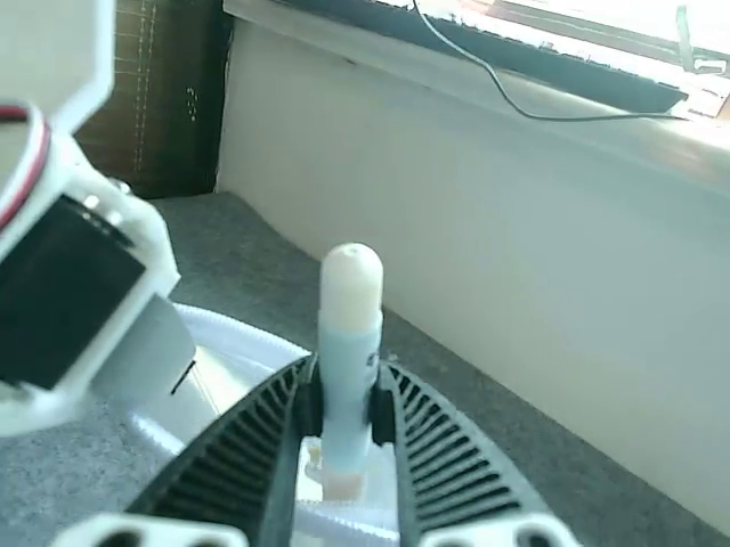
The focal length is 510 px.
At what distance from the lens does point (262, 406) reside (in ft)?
0.346

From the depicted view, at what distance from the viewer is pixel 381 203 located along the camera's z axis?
53.8 centimetres

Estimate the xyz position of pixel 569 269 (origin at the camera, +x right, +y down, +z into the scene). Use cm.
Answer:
(15.7, -0.4, 42.3)

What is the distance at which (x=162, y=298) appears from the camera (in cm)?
11.3

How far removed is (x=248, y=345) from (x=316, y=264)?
45.9cm

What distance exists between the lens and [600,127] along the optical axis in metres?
0.352

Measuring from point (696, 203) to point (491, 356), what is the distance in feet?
0.718

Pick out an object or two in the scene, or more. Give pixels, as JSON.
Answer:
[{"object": "pouch", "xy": [245, 354]}]

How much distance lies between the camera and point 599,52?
781 mm

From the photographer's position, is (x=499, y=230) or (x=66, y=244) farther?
(x=499, y=230)

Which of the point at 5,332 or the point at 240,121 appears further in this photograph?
the point at 240,121

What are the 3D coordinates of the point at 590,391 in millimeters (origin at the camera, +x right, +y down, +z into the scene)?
(179, 99, 437)

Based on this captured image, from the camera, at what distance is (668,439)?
1.327ft

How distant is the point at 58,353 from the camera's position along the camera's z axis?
3.73 inches

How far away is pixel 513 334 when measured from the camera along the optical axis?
18.57 inches

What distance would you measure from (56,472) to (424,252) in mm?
347

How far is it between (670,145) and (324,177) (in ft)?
1.169

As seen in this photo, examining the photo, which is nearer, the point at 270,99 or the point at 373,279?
the point at 373,279
